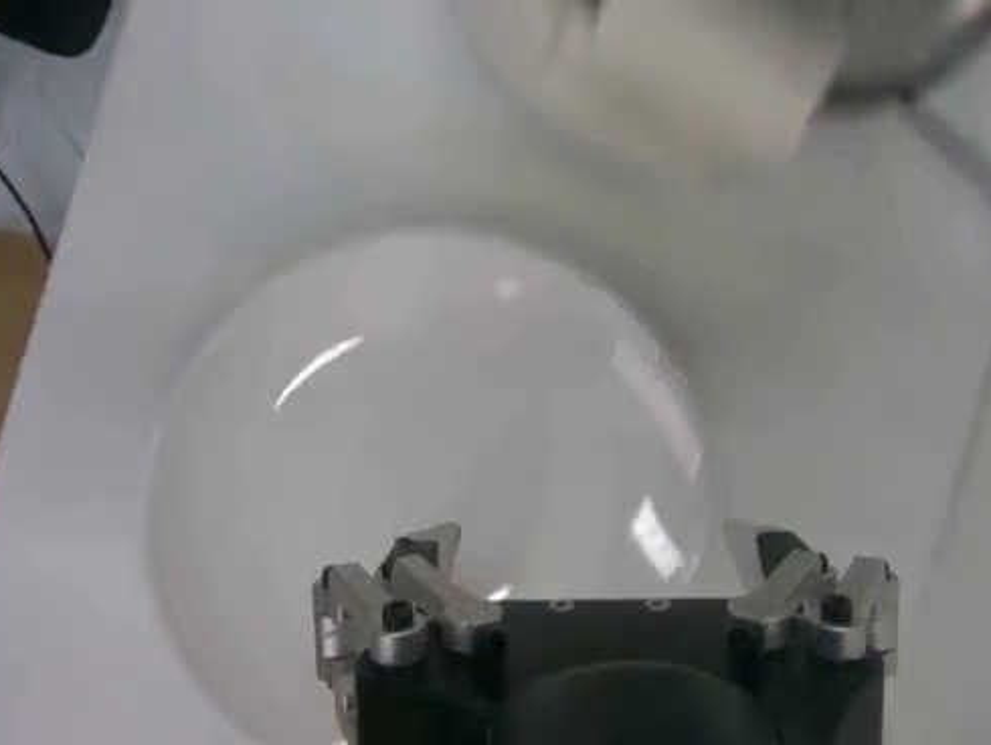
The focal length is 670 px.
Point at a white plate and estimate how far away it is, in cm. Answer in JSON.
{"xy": [429, 387], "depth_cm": 38.4}
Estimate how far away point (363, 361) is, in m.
0.373
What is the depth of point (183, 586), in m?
0.354
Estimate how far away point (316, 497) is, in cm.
37.3
